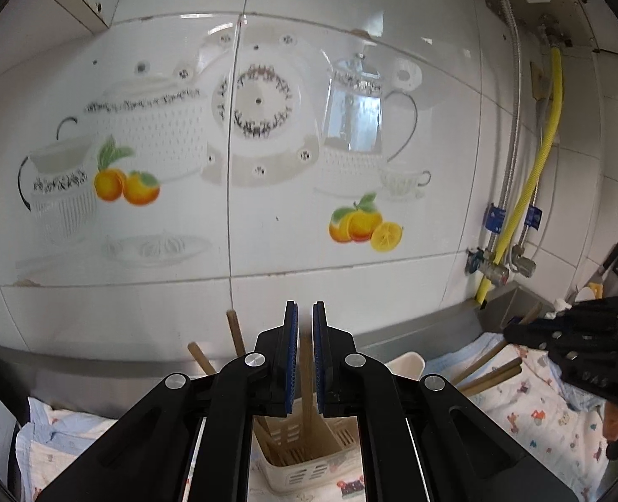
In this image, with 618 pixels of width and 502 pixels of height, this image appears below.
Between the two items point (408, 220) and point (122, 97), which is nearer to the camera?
point (122, 97)

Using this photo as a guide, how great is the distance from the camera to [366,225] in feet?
0.901

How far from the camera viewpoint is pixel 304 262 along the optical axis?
265mm

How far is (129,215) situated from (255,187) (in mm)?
117

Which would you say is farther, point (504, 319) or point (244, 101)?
point (504, 319)

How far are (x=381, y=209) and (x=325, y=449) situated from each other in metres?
0.260

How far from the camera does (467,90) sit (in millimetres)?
250

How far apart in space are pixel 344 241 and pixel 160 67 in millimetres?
247

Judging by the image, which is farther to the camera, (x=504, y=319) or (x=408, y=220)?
(x=504, y=319)

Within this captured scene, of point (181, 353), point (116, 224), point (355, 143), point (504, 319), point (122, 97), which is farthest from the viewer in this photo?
point (504, 319)

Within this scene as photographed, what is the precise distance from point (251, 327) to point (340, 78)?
275 millimetres

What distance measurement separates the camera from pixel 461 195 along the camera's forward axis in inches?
12.36

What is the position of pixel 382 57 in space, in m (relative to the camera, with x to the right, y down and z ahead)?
(0.076, -0.198, 0.201)

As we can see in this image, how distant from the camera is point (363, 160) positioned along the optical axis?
0.795ft

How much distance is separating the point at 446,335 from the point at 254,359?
1.430ft

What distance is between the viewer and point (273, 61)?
175mm

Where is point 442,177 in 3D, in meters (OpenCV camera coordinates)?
(0.170, -0.093, 0.288)

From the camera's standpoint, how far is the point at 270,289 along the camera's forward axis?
0.264 metres

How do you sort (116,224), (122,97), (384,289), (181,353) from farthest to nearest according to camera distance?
(384,289)
(181,353)
(116,224)
(122,97)

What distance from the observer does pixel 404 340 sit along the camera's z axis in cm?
35.0

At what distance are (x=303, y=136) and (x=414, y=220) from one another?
0.564ft

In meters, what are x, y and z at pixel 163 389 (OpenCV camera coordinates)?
(-0.043, 0.042, 0.060)

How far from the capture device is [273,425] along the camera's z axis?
0.668 feet
